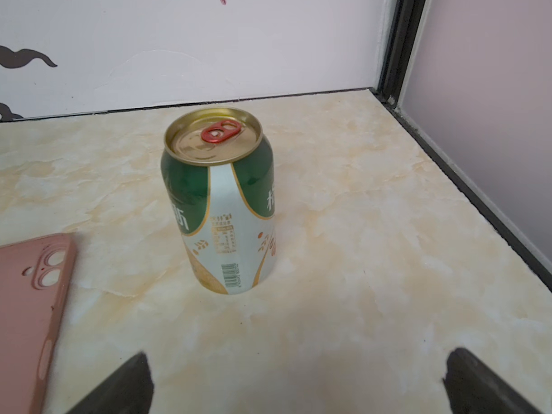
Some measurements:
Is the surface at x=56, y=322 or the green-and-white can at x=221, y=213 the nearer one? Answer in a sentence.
Of the surface at x=56, y=322 and the green-and-white can at x=221, y=213, the lower depth value goes to the green-and-white can at x=221, y=213.
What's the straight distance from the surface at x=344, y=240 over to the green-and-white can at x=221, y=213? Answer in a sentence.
The distance of the surface at x=344, y=240 from the green-and-white can at x=221, y=213 is about 0.13 m.
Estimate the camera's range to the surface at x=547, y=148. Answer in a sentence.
The surface at x=547, y=148 lies at roughly 0.29 m from the camera.
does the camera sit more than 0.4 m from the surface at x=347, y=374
no
